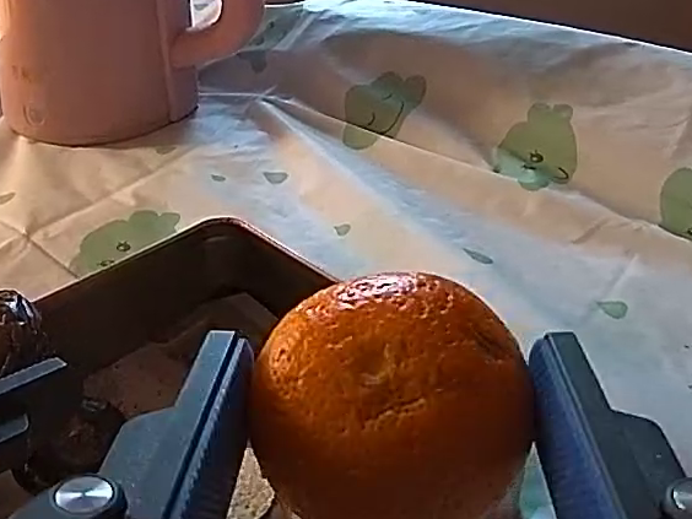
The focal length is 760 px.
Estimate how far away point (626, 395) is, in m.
0.26
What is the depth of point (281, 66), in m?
0.48
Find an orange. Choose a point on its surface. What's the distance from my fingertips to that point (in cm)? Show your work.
Where the fingertips would meet: pixel (391, 361), depth ≈ 12.9 cm
Orange: pixel (387, 392), depth ≈ 10.2 cm
Forward = object depth − fingertip depth = 10.2 − 12.9 = -2.7 cm
Right of the fingertips ≈ -0.1 cm
Down from the fingertips ≈ -0.3 cm
Total distance = √(forward² + right² + down²) = √((-2.7)² + (-0.1)² + (-0.3)²) = 2.7 cm
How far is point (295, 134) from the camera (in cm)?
42.8
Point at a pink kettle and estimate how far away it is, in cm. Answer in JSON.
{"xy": [101, 43], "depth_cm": 42.1}
